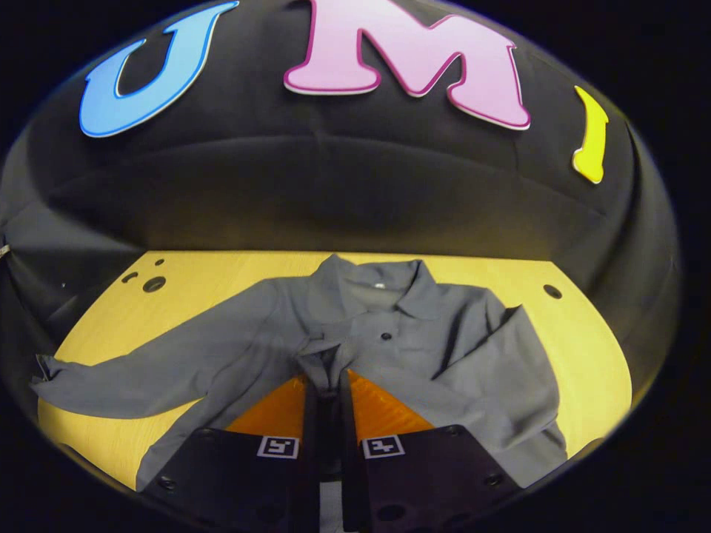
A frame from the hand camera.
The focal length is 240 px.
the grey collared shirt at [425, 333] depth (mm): 301
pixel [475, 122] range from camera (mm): 248
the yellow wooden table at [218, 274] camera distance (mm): 376
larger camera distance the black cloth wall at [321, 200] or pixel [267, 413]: black cloth wall at [321, 200]
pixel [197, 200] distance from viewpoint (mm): 314
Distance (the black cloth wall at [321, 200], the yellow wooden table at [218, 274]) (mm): 237
